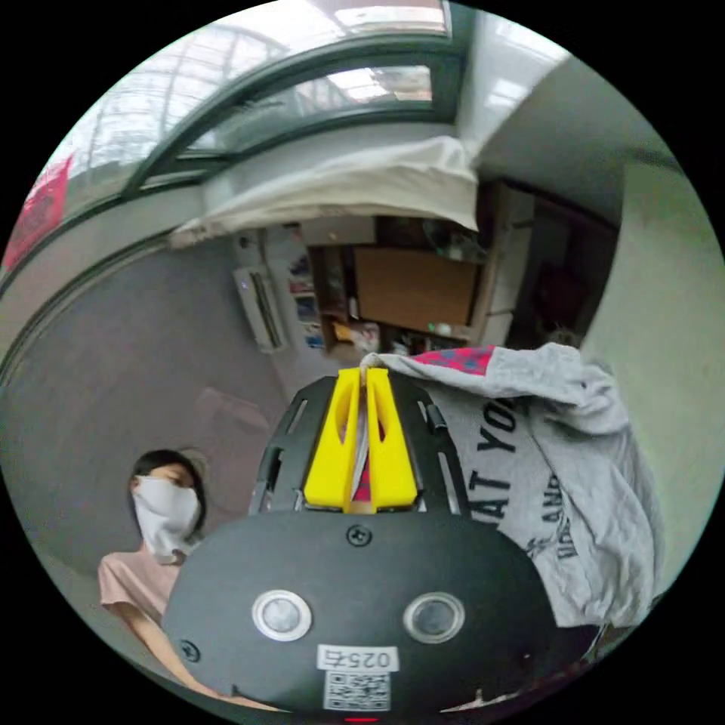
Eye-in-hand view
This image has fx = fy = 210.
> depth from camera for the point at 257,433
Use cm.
about 223.2cm
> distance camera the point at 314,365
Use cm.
about 202.2cm
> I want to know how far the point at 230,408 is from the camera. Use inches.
about 72.5in
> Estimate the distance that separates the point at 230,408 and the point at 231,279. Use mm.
about 1229mm
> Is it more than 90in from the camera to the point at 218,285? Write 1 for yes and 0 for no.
0
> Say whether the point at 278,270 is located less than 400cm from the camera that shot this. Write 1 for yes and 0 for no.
1
